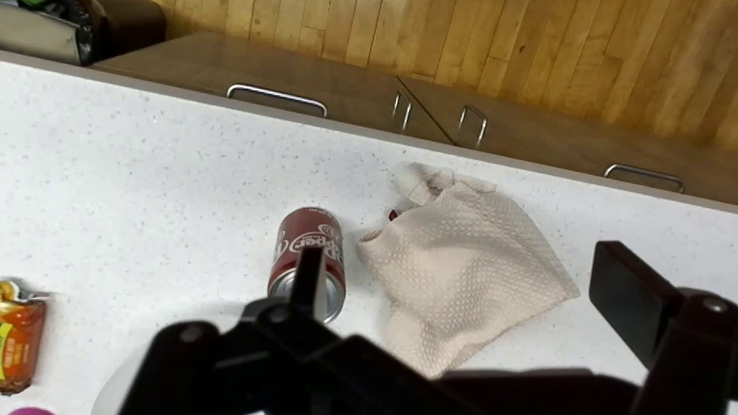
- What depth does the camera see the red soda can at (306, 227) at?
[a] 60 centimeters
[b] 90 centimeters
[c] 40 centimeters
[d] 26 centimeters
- [c] 40 centimeters
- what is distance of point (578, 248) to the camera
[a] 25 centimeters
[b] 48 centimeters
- [b] 48 centimeters
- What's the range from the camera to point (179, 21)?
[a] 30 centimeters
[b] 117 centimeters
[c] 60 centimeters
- [b] 117 centimeters
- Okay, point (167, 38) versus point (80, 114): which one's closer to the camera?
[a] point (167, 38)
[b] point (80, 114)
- [b] point (80, 114)
